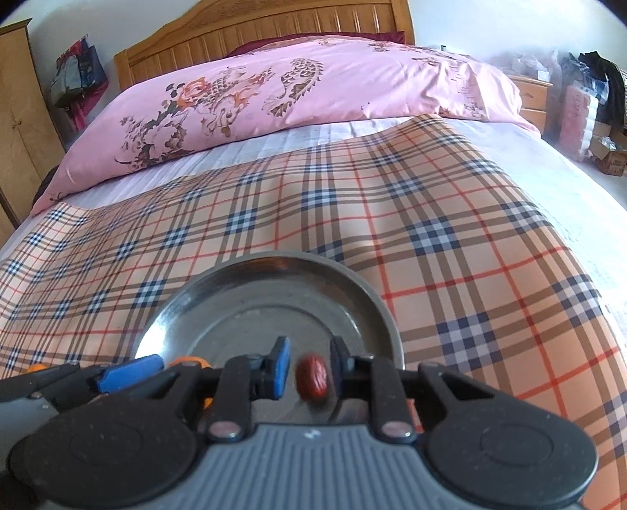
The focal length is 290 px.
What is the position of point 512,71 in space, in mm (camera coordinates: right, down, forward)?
(1283, -1306, 1199)

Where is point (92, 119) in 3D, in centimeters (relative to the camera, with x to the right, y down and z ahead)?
(-175.2, -123.9, 158.6)

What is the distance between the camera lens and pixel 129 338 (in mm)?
253

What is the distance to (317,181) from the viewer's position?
356 mm

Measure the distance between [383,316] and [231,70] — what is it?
2.580 ft

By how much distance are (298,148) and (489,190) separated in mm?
390

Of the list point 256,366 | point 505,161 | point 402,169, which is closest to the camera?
point 256,366

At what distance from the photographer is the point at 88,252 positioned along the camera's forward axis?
0.418 m

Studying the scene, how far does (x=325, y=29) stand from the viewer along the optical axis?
1276 millimetres

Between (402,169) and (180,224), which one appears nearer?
(402,169)

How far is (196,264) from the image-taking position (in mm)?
310

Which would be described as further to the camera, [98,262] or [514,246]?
[98,262]

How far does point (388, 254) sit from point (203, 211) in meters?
0.267

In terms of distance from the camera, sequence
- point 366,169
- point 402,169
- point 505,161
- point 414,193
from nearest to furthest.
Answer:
1. point 414,193
2. point 402,169
3. point 366,169
4. point 505,161

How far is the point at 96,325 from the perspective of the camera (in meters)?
0.273

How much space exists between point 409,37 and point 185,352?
1916 mm

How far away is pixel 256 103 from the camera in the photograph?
609 millimetres

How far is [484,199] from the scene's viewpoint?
242mm

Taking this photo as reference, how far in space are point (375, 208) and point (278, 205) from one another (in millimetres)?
116

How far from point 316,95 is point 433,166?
0.439 meters

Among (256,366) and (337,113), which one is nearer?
(256,366)

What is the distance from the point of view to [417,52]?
2.400 feet

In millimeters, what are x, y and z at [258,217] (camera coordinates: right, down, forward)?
(-65, -69, 342)
